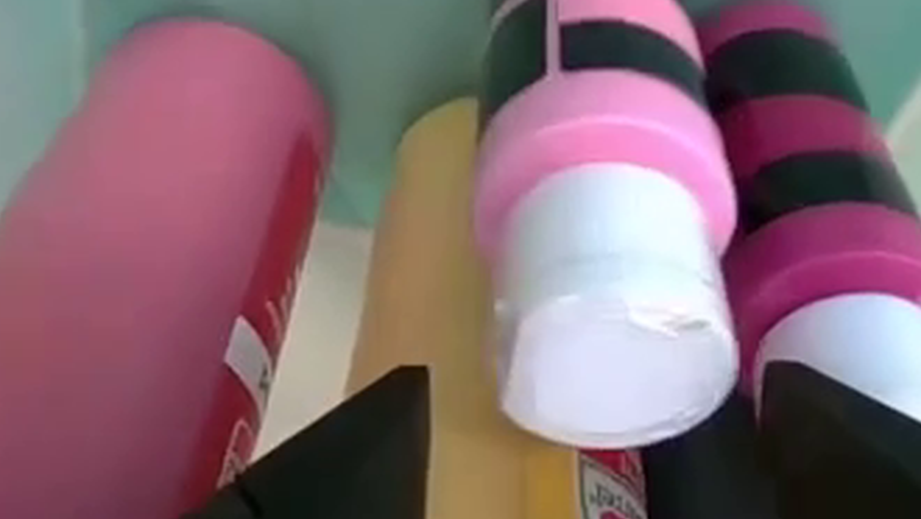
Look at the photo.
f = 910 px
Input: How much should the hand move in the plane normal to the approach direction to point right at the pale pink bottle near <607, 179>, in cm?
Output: left by 0.1, up by 2.7
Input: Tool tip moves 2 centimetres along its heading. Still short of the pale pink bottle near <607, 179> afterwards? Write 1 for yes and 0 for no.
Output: 0
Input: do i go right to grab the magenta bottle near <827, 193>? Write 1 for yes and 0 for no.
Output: 1
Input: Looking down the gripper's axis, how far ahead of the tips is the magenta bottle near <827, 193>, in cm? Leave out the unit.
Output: 2.9
